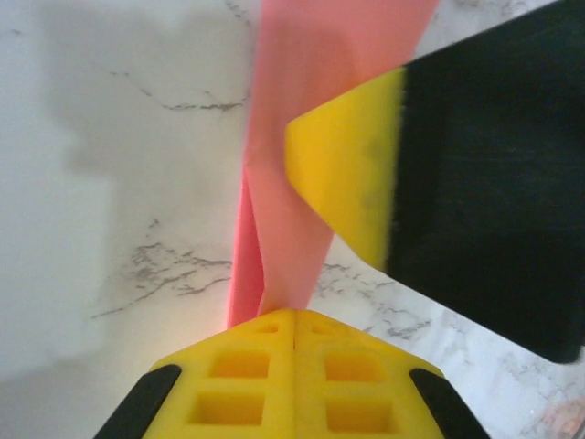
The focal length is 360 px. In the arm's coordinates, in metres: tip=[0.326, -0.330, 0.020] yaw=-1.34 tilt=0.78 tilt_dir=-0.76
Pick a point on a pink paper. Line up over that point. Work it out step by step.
Pink paper: pixel (322, 48)
Where the gripper would land: (278, 320)
Gap right in the picture ≈ 0.010 m
Gap up in the picture ≈ 0.074 m
Picture right, in the arm's axes = (cos(yaw), sin(yaw)) = (cos(-1.34), sin(-1.34)) = (0.229, -0.973)
Picture up, in the arm's axes = (-sin(yaw), cos(yaw)) = (0.973, 0.229)
Move = gap right × picture right + gap up × picture up = 0.010 × (0.229, -0.973) + 0.074 × (0.973, 0.229) = (0.074, 0.007) m
Goal = tip + move = (0.326, -0.330) + (0.074, 0.007) = (0.400, -0.323) m
Distance to move = √(0.074² + 0.007²) = 0.074 m
Lined up before moving (within 0.02 m)? 0.074 ≥ 0.02, so no
